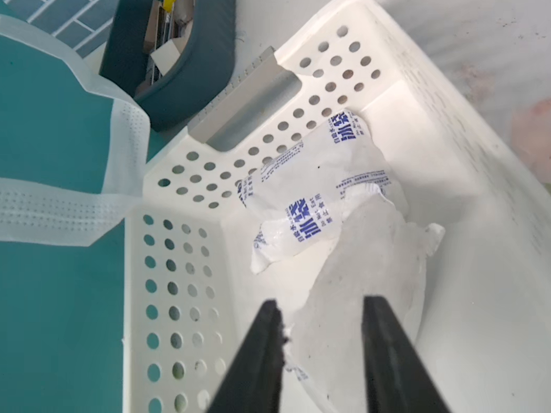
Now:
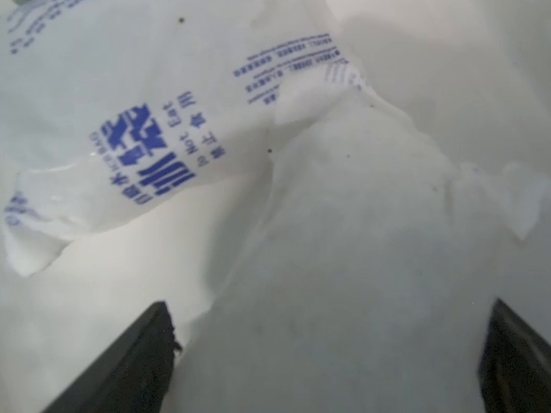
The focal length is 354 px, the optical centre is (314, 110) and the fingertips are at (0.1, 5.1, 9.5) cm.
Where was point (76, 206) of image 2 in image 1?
[278, 239]
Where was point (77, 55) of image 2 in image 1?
[282, 181]
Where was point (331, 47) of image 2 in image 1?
[383, 176]
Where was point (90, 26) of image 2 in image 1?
[288, 170]
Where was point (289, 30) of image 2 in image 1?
[360, 169]
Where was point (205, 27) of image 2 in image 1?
[327, 169]
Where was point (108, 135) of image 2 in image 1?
[291, 209]
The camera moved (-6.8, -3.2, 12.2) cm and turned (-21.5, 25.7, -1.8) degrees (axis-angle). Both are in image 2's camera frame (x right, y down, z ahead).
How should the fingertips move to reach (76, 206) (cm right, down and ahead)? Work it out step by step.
Match in image 1: (278, 239)
Lens distortion: small, but non-square pixels can throw off triangulation
Depth ~ 8.6 cm
Right of the camera = (x - centre x) * depth / focal length = (76 - 314) * 8.6 / 354 = -5.8 cm
Down from the camera = (y - centre y) * depth / focal length = (206 - 110) * 8.6 / 354 = 2.3 cm
Offset = (right, down, depth) - fingertips = (-5.8, 2.3, 8.6) - (0.1, 5.1, 9.5) = (-5.9, -2.8, -0.9) cm
Between the fingers? no
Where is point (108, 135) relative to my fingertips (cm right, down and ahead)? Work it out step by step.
Match in image 1: (291, 209)
Lens distortion: small, but non-square pixels can throw off triangulation
Depth ~ 8.4 cm
Right of the camera = (x - centre x) * depth / focal length = (108 - 314) * 8.4 / 354 = -4.9 cm
Down from the camera = (y - centre y) * depth / focal length = (135 - 110) * 8.4 / 354 = 0.6 cm
Offset = (right, down, depth) - fingertips = (-4.9, 0.6, 8.4) - (0.1, 5.1, 9.5) = (-5.0, -4.5, -1.1) cm
Between the fingers? no
